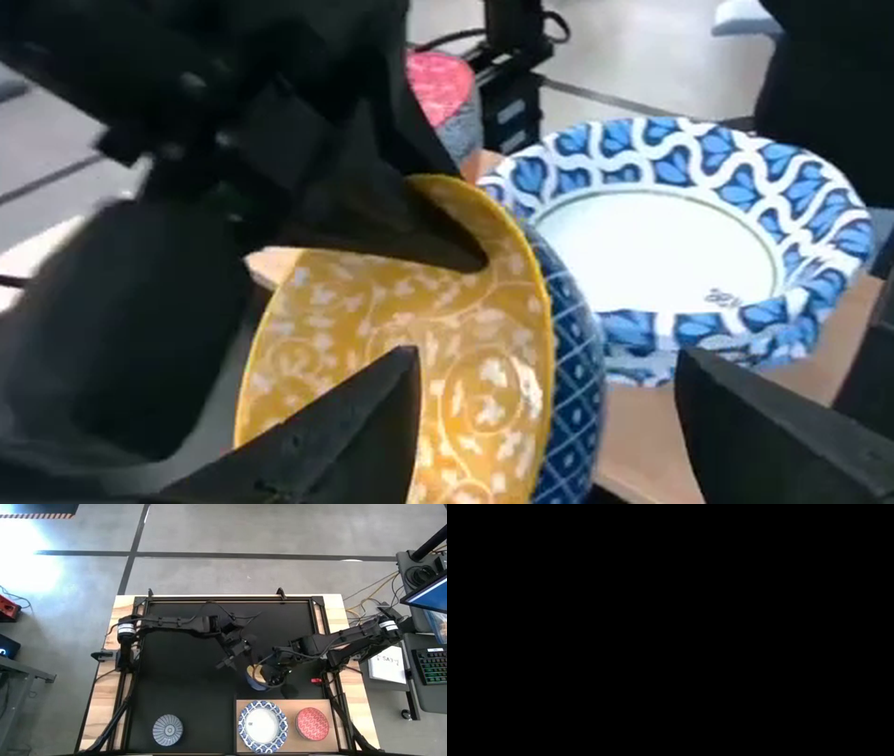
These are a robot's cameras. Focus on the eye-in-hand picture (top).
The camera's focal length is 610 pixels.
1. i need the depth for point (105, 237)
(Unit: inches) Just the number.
4.1
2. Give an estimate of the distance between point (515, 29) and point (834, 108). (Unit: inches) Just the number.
13.6
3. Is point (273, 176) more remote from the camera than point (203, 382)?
yes
